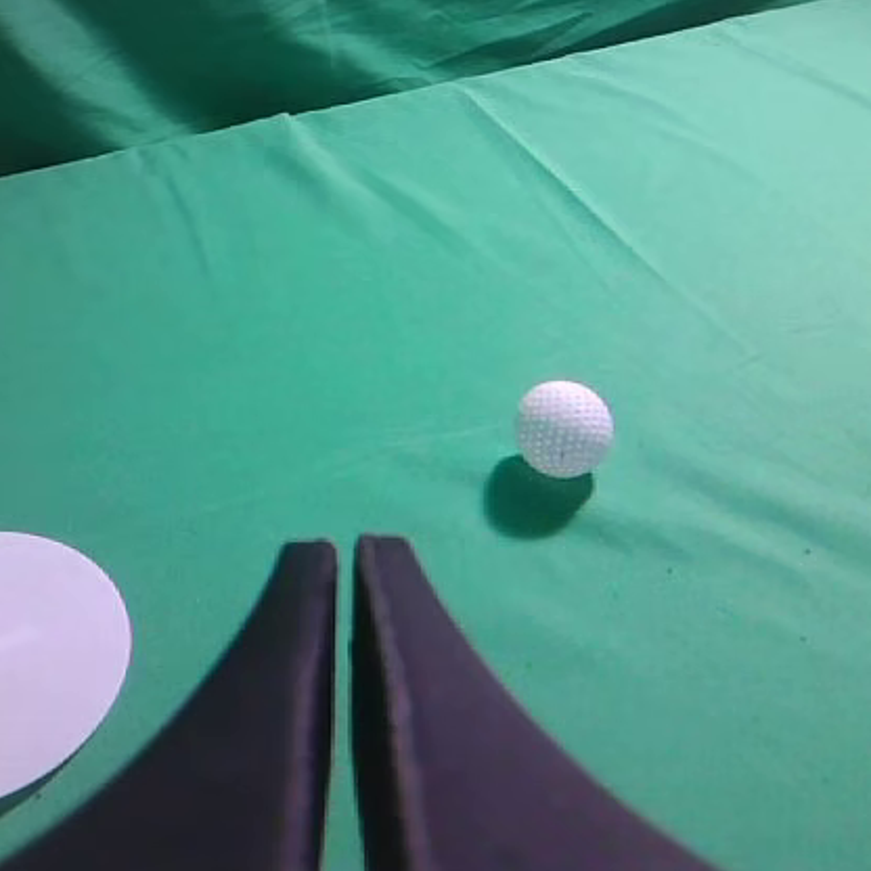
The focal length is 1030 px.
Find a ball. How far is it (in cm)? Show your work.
Pixel: (566, 423)
Edge pixels: (565, 382), (565, 478)
Apparent size = 478 - 382 = 96 px
Physical size: about 3.9 cm
Distance = focal length * physical size / apparent size = 1030 * 3.9 / 96 = 41.8 cm
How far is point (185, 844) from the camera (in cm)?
6.3
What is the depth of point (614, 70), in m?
0.766
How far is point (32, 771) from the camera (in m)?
0.343
